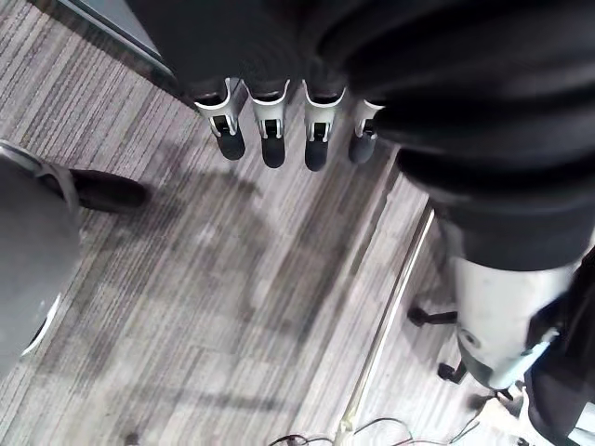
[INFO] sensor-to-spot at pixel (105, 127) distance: 19.7 inches
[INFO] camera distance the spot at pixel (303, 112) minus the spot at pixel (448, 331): -13.6 inches
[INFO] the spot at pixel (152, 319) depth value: 22.6 inches
